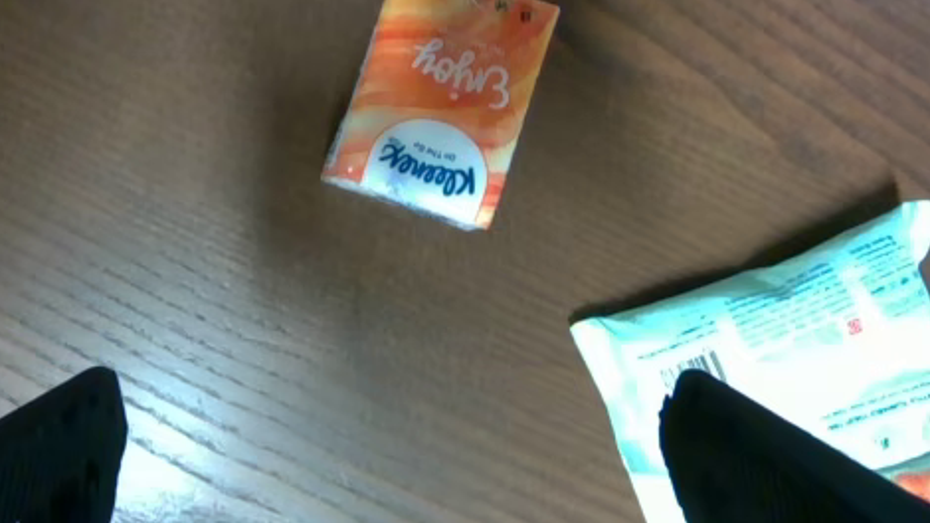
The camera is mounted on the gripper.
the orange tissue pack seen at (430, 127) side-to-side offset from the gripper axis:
13 mm right
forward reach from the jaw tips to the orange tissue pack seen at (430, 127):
108 mm
